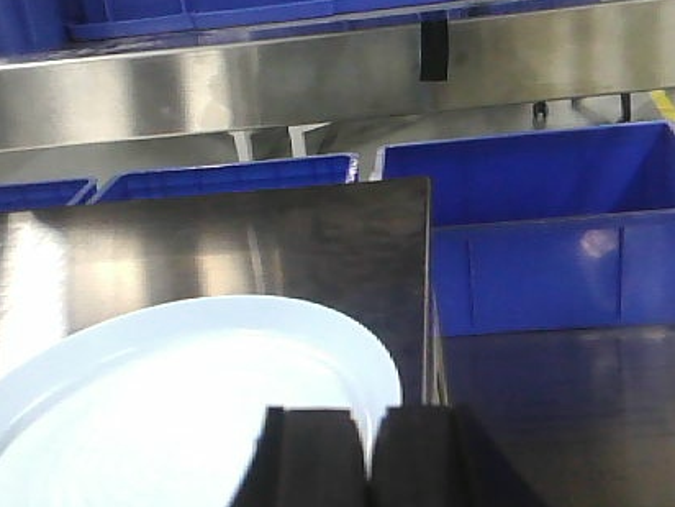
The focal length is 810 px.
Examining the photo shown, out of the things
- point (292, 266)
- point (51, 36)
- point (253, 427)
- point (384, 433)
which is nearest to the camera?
point (384, 433)

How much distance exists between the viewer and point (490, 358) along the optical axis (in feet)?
3.668

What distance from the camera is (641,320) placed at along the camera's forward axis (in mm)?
1112

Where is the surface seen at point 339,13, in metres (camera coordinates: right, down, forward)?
(0.002, -0.190, 0.650)

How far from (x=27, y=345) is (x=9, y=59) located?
0.828 feet

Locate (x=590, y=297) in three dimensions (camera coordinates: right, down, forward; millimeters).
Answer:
(340, 60, 1095)

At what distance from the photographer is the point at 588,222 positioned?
3.382 ft

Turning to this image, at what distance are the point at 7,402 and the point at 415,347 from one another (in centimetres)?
17.2

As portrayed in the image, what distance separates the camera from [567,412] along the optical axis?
3.215 ft

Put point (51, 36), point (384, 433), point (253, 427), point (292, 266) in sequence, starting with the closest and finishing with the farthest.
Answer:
point (384, 433), point (253, 427), point (292, 266), point (51, 36)

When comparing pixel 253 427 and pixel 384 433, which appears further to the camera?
pixel 253 427

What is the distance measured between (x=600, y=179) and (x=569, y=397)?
38.1cm

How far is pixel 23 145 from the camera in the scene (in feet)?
1.836

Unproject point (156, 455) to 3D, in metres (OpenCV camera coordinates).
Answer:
(-0.068, 0.077, 0.315)

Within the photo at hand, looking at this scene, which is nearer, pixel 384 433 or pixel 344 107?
pixel 384 433

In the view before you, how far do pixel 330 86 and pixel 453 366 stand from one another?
0.675 meters

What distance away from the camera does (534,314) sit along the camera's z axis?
3.658 ft

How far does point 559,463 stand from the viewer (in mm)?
899

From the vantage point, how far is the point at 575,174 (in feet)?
4.025

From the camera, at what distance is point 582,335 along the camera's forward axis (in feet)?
3.698

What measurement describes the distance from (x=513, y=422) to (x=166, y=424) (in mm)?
720

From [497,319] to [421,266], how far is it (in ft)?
2.282

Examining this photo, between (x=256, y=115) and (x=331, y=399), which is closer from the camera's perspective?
(x=331, y=399)
